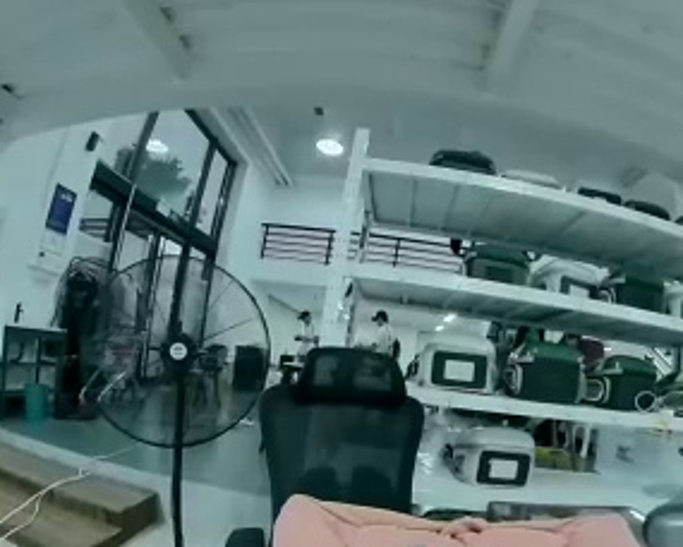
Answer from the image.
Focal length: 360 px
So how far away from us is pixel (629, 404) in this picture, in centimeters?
118.3
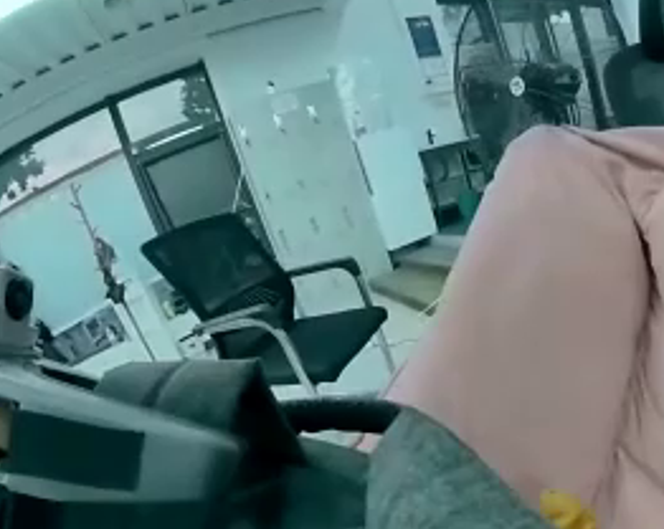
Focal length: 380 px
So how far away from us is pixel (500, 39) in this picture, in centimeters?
445.7
